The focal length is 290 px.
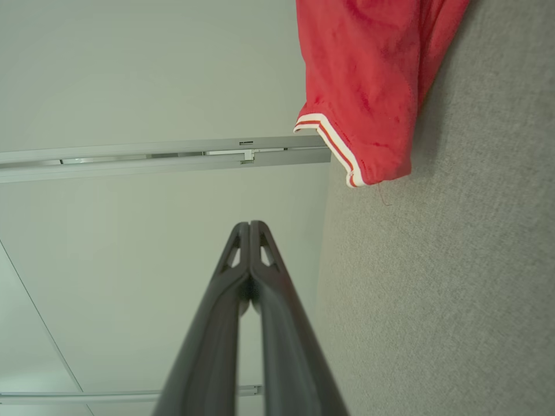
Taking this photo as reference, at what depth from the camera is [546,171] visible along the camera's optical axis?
11.0 centimetres

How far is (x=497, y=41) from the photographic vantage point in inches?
4.95

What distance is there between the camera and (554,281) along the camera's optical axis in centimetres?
10.7

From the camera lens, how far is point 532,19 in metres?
0.11

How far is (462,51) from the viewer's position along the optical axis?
141 mm

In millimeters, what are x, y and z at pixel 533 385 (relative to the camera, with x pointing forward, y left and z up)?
(111, -99, -69)

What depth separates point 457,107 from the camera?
0.14 metres

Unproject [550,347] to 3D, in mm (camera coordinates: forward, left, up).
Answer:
(107, -100, -51)

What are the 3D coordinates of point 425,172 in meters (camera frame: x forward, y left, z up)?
(0.168, -0.081, 0.019)

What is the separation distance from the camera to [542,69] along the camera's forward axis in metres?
0.11

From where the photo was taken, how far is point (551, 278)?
10.8 cm

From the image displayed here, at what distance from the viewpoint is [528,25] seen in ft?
0.37
